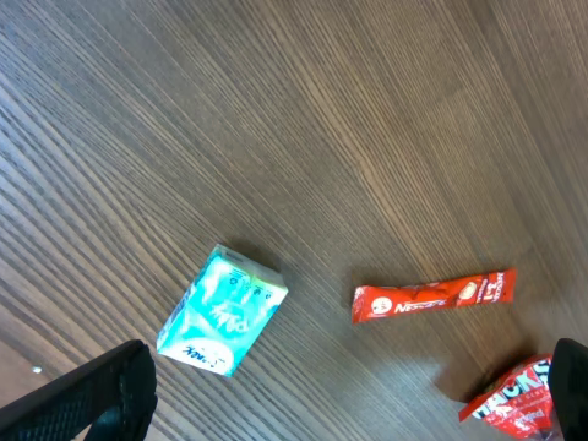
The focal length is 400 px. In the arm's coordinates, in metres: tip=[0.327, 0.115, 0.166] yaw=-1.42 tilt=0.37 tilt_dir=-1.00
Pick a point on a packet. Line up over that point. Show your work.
Packet: pixel (380, 301)
Where the gripper would land: (257, 193)
Error right in the picture: about 0.084 m
Error up in the picture: about -0.086 m
Picture right, in the arm's axes = (cos(yaw), sin(yaw)) = (cos(-1.42), sin(-1.42)) = (0.150, -0.989)
Picture up, in the arm's axes = (-sin(yaw), cos(yaw)) = (0.989, 0.150)
Move = error right * picture right + error up * picture up = 0.084 * (0.150, -0.989) + (-0.086) * (0.989, 0.150) = (-0.072, -0.096) m
Goal = tip + move = (0.327, 0.115) + (-0.072, -0.096) = (0.255, 0.019) m
Length of the move = sqrt((-0.072)^2 + (-0.096)^2) = 0.120 m
Lined up before moving (within 0.02 m)? 0.120 >= 0.02, so no
